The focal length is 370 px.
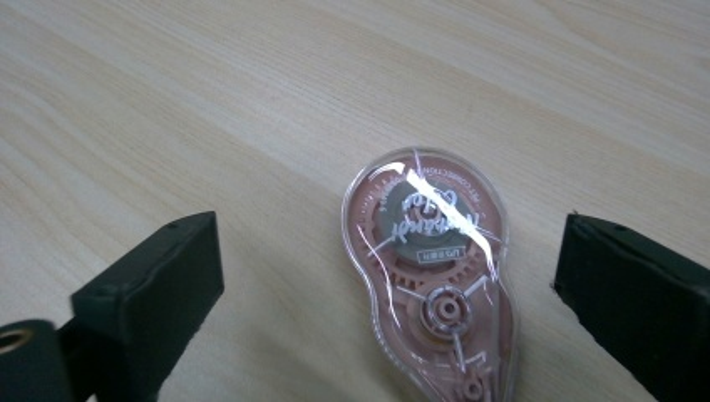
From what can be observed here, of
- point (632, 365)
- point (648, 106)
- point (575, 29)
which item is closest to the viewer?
point (632, 365)

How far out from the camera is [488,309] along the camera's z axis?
0.106 metres

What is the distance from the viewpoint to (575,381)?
4.15 inches

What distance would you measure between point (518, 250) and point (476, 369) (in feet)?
0.144

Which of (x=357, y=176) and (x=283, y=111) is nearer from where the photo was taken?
(x=357, y=176)

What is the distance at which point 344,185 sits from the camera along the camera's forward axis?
134 mm

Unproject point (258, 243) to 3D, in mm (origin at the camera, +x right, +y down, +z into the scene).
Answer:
(-32, 15, 124)

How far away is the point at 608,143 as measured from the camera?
0.144 m

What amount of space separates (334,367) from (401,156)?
0.071 metres

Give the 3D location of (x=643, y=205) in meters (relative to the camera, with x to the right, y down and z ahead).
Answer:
(0.106, 0.002, 0.132)

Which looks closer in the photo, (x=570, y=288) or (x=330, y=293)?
(x=570, y=288)

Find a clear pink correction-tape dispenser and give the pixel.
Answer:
(431,270)

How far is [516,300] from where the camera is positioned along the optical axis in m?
0.115

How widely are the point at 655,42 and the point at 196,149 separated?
0.212m

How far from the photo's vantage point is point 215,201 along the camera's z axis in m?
0.130

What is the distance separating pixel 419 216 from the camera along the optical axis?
11.6 centimetres

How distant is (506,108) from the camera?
0.495 feet

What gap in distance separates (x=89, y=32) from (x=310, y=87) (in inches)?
4.38
